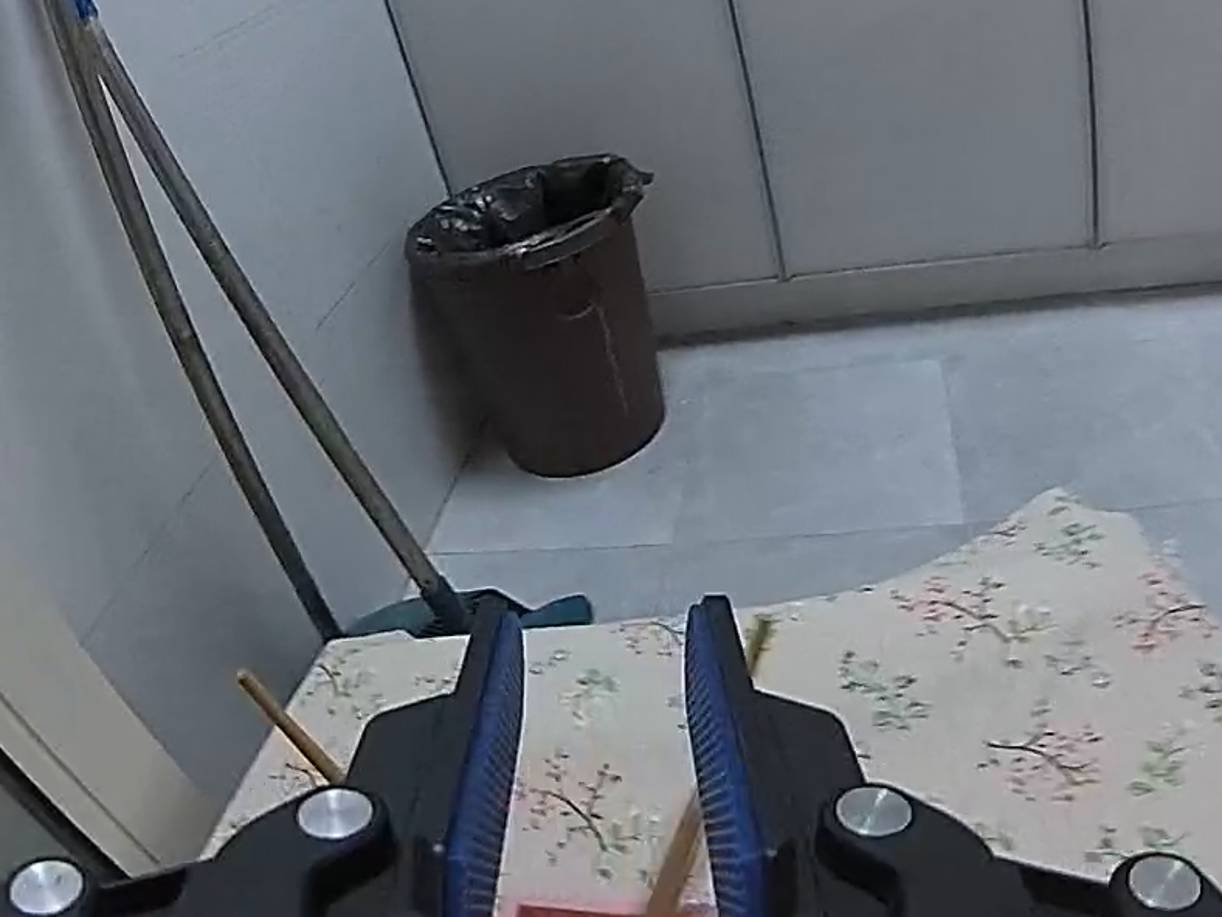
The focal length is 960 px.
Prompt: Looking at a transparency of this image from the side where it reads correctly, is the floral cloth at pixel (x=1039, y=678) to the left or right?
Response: Right

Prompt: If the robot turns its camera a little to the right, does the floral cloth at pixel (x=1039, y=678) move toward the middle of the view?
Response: Yes

